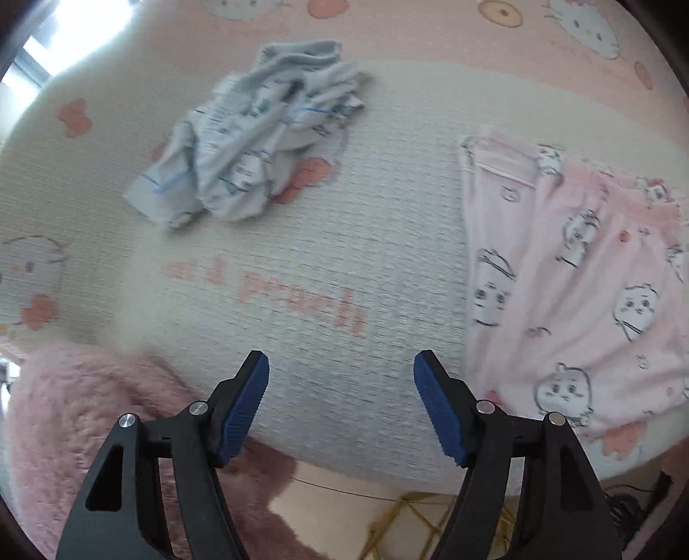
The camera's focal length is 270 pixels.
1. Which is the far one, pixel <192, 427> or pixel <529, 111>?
pixel <529, 111>
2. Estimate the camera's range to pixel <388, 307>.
Looks like 17.9 centimetres.
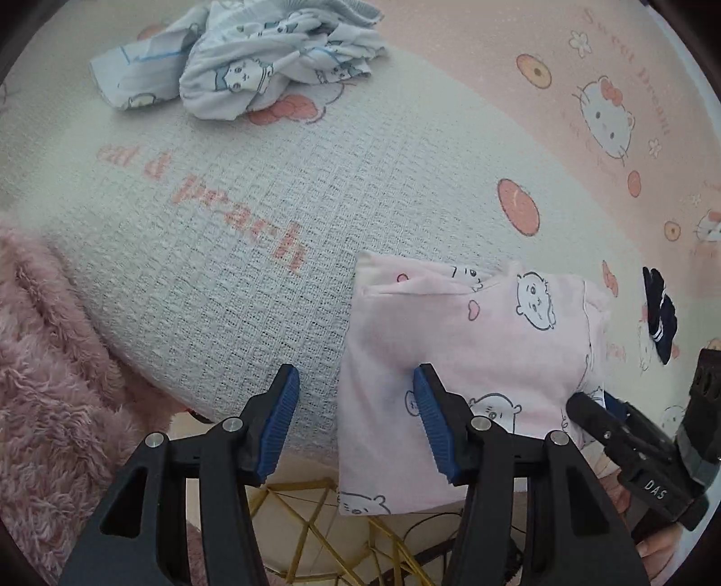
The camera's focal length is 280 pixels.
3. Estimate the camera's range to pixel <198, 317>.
Looks like 12.2 centimetres.
